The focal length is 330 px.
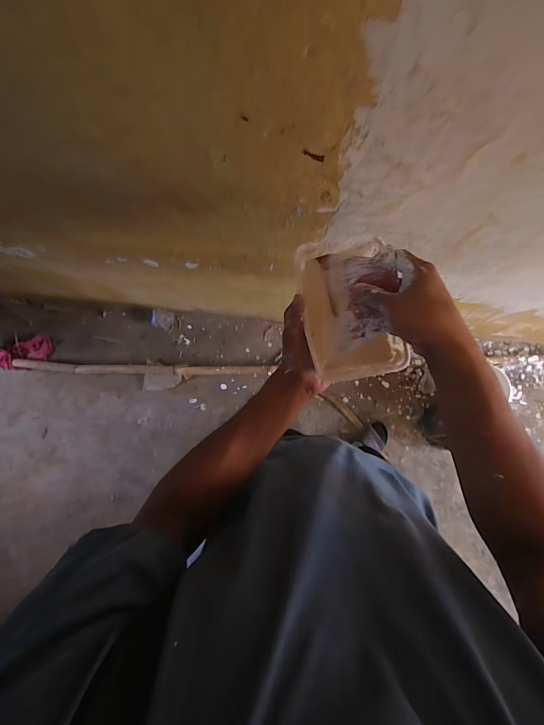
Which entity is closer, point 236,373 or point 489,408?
point 489,408

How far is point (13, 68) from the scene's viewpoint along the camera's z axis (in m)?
0.32

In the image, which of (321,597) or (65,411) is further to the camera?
(65,411)

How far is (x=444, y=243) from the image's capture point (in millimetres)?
547

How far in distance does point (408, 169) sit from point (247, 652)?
45.9 cm

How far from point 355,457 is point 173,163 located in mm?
480

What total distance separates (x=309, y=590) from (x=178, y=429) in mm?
1240

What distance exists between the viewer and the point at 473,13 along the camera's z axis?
20.7 cm

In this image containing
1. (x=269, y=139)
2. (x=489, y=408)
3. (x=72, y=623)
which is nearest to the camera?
(x=72, y=623)

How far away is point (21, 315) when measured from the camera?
58.60 inches

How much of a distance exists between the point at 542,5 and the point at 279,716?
441 millimetres

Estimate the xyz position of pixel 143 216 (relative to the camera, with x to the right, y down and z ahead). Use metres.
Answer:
(-0.229, -0.267, 0.593)

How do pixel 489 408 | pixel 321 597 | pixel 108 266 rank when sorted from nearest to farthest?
pixel 321 597
pixel 489 408
pixel 108 266

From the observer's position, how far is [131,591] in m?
0.23

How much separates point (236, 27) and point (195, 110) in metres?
0.10

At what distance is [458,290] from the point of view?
2.528ft

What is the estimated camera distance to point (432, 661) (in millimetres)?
212

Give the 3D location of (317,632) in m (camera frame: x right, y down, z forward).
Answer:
(0.029, 0.162, 0.212)

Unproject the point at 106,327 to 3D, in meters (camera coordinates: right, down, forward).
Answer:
(-0.705, -0.157, 1.450)

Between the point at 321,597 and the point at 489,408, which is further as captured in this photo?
the point at 489,408

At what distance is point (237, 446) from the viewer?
40.5 cm

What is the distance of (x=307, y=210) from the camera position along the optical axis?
1.613 feet

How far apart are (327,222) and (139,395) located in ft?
3.76
